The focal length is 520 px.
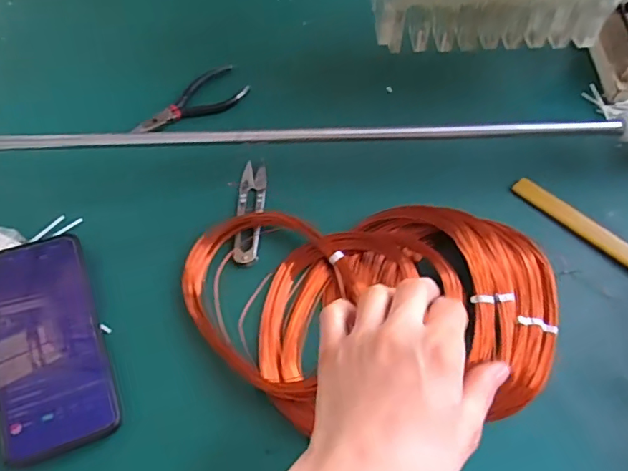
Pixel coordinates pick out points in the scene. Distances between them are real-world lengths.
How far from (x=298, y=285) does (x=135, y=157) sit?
0.617ft

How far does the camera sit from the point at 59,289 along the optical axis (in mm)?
393

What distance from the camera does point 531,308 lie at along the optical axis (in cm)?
37.9

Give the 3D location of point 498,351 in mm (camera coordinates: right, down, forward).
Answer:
(128, 80, 361)

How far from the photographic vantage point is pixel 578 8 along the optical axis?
400 mm

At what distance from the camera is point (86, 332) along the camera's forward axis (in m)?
0.382

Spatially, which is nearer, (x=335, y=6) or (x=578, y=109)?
(x=578, y=109)

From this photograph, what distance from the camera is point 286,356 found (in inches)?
14.81

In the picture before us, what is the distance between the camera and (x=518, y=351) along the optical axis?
366mm

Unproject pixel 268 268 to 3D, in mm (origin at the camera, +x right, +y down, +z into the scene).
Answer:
(-37, 27, 418)

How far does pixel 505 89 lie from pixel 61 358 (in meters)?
0.450

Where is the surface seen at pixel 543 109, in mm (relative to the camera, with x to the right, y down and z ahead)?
(215, -118, 491)

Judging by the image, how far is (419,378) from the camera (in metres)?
0.237

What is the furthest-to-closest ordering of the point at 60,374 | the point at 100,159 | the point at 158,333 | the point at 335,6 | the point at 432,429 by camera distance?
the point at 335,6 → the point at 100,159 → the point at 158,333 → the point at 60,374 → the point at 432,429

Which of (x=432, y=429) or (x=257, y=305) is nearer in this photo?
(x=432, y=429)

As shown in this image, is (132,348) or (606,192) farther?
(606,192)

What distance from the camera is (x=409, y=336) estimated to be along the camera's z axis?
0.815ft

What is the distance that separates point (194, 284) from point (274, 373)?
9.2cm

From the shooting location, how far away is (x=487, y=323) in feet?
1.197

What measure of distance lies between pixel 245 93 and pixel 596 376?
38.6cm

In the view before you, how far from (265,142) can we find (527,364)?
11.21 inches

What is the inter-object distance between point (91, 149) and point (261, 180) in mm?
151

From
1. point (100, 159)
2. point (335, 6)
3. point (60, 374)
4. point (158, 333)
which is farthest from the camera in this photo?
point (335, 6)
